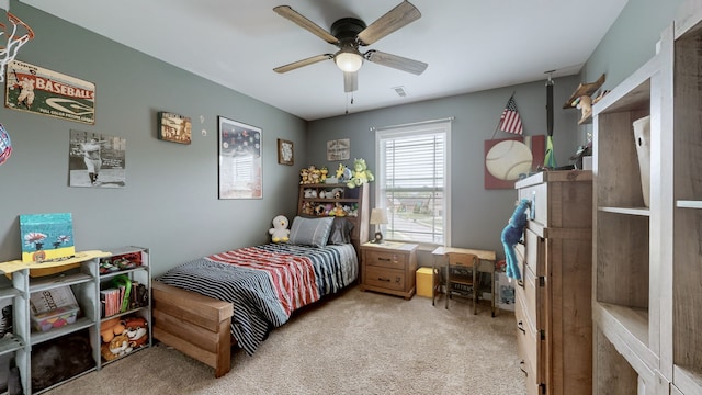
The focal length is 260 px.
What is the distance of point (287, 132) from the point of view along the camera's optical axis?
13.5 ft

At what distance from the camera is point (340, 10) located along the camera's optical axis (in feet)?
5.95

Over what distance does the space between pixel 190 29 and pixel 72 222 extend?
1.76 m

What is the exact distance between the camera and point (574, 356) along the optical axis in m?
1.19

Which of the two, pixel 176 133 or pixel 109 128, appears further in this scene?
pixel 176 133

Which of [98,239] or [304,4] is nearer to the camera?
[304,4]

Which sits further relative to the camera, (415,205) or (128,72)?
(415,205)

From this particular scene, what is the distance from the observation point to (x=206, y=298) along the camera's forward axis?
2.02 m

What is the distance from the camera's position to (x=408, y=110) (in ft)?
12.1

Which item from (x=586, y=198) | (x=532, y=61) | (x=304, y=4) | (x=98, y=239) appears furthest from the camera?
(x=532, y=61)

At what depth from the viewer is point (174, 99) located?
266 cm

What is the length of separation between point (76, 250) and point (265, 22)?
2302 mm

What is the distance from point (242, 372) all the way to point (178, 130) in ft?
7.70

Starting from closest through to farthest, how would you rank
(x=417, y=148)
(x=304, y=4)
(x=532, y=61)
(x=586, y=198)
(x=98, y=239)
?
(x=586, y=198)
(x=304, y=4)
(x=98, y=239)
(x=532, y=61)
(x=417, y=148)

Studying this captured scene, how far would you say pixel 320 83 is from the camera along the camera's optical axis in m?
3.01

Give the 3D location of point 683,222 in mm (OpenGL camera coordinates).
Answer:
(905, -67, -702)

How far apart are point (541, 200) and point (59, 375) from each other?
323cm

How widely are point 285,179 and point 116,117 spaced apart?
2.15 meters

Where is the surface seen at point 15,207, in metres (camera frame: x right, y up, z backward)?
(-2.31, -0.07, -1.78)

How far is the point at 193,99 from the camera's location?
9.27 ft

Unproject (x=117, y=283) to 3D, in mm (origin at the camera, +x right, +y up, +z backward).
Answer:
(-1964, -726, -2176)

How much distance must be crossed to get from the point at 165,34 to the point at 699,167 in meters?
3.10

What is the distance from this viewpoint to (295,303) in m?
2.54
